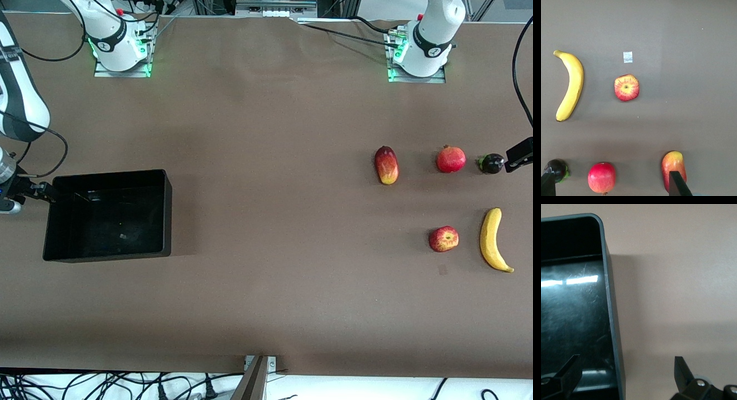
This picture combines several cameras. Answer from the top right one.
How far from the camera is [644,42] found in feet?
1.74

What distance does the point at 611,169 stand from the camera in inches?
20.33

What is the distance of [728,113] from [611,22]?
412 mm

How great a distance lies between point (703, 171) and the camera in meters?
0.57

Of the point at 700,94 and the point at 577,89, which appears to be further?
the point at 700,94

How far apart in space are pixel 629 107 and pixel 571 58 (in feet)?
0.66

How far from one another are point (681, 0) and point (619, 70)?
24.8 cm

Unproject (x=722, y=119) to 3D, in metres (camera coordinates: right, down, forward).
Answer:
(0.236, 0.061, 0.563)

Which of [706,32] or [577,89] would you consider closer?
[577,89]

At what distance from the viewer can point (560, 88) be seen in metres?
0.53

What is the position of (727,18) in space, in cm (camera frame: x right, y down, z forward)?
(23.7, -21.4, 54.3)

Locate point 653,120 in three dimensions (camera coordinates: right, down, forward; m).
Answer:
(0.039, 0.065, 0.551)

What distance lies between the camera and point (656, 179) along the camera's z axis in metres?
0.57

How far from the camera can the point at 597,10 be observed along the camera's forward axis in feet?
1.69

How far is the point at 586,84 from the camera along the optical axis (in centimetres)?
52.9

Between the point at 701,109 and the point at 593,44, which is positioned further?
the point at 701,109

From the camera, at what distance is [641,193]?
0.57 m

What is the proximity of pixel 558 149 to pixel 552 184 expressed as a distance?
434mm

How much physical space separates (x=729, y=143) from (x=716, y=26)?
33.0 cm

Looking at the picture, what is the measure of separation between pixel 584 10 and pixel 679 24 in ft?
0.85

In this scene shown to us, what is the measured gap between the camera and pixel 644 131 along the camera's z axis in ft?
1.81
